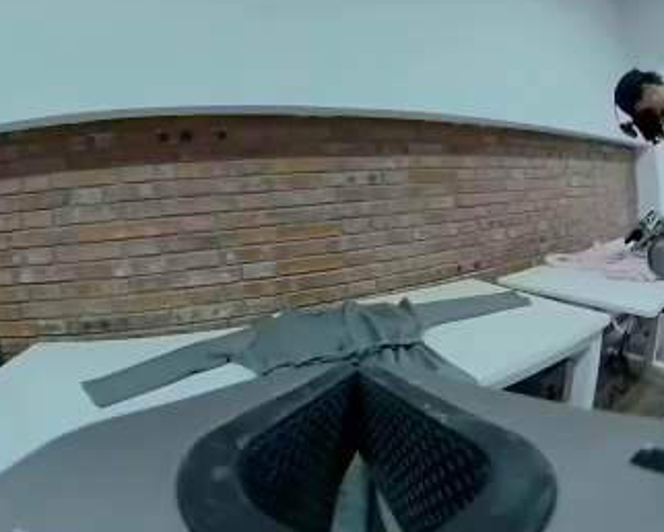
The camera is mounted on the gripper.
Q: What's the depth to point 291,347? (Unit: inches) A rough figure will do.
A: 30
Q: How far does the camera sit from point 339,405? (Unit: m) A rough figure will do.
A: 0.10
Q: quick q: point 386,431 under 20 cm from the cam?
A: Yep.
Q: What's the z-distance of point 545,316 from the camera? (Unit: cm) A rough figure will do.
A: 74
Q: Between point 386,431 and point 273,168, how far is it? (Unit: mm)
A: 1018
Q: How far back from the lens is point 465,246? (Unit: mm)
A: 1305
